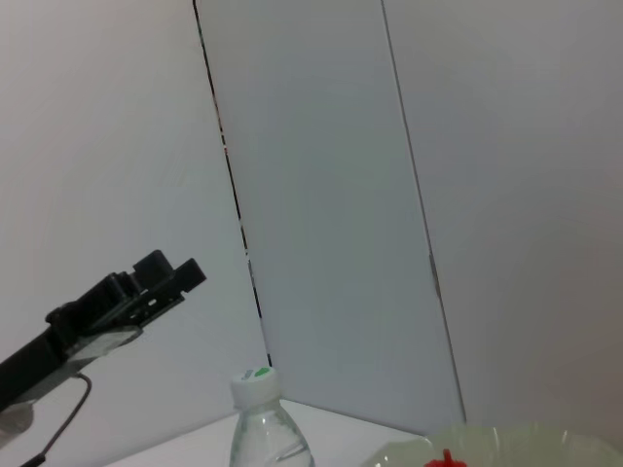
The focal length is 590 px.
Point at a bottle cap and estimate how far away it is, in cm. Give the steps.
Pixel: (255, 382)
Edge pixels: (232, 393), (278, 382)
Apparent span = √((278 − 232)² + (393 − 382)²) = 47 px
Real span ≈ 3.1 cm
Depth = focal length × real span ÷ apparent span = 590 × 3.1 ÷ 47 = 38.9 cm
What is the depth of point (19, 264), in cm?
78.1
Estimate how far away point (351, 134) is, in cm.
69.7
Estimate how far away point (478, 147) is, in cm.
55.5
